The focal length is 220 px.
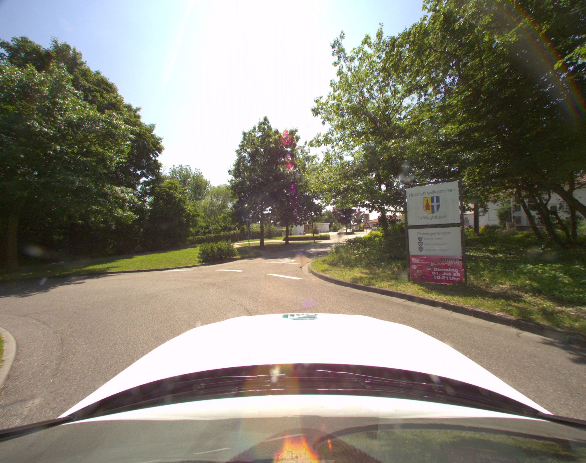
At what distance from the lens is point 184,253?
61.1ft

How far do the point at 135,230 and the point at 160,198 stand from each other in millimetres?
4275

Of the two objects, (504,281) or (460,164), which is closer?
(504,281)

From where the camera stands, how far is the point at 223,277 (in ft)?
25.5

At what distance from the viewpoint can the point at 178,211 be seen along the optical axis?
26.8m

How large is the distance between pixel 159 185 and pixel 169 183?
111cm

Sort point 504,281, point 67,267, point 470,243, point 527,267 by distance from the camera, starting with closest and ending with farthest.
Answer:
point 504,281
point 527,267
point 470,243
point 67,267

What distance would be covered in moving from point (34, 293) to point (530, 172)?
17.1 m

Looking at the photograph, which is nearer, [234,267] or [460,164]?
[460,164]

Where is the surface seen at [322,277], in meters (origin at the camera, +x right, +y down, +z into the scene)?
(0.87, 1.63, 7.59)

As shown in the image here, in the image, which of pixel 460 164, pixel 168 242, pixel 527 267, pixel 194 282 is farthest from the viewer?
pixel 168 242

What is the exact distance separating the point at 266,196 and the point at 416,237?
1539 centimetres

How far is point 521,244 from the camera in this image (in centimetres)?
1052

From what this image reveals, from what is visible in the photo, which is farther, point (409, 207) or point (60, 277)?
point (60, 277)

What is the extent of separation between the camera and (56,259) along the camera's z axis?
1663 centimetres

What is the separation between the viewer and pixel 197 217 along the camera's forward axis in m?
28.2

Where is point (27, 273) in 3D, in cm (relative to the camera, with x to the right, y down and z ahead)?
(-1386, 220, 1127)

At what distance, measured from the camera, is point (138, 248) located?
21.4m

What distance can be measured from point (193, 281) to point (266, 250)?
511 inches

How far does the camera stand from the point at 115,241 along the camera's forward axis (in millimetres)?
20389

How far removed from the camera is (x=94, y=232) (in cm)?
2052

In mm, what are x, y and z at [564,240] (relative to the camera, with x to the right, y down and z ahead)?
(10952, 420, 8974)

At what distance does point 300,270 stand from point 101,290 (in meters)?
6.62
